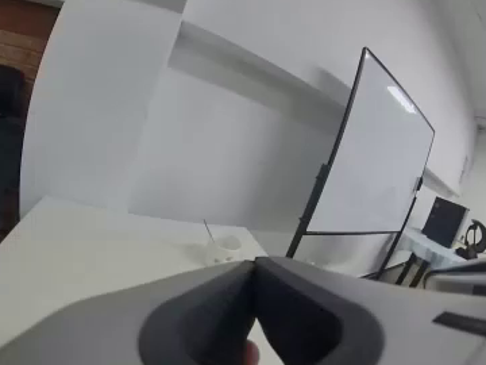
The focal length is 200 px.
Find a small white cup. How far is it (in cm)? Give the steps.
Location: (226, 250)
Opposite edges: (205, 253), (241, 246)
Size in pixels = sqrt((241 - 205)^2 + (253 - 246)^2) = 37 px
Actual size: about 10.2 cm
Depth = focal length * actual size / size in pixels = 200 * 10.2 / 37 = 55.1 cm
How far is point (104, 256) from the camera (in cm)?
40.8
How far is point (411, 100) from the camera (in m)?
0.946
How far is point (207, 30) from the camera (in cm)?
63.6
